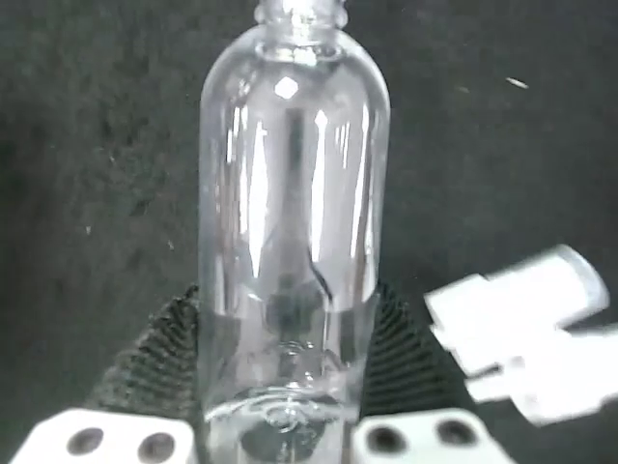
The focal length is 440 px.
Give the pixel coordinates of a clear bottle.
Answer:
(290,192)

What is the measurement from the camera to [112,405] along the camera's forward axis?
0.273 ft

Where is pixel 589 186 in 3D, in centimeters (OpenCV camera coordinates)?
(8.1, -1.1, 12.4)

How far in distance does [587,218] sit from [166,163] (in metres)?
0.123

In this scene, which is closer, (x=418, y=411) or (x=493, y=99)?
(x=418, y=411)

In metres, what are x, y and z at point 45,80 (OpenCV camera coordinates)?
(-0.073, -0.041, 0.124)

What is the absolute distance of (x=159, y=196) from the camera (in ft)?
0.426

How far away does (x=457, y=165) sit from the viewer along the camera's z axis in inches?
4.90

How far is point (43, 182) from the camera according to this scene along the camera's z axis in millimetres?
130

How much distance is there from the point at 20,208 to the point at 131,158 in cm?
3.8

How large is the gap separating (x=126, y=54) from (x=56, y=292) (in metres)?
0.075

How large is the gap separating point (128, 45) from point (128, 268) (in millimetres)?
64

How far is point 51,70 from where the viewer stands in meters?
0.123

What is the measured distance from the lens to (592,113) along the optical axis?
0.121 m

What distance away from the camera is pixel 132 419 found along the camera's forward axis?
0.261ft

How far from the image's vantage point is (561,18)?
116mm
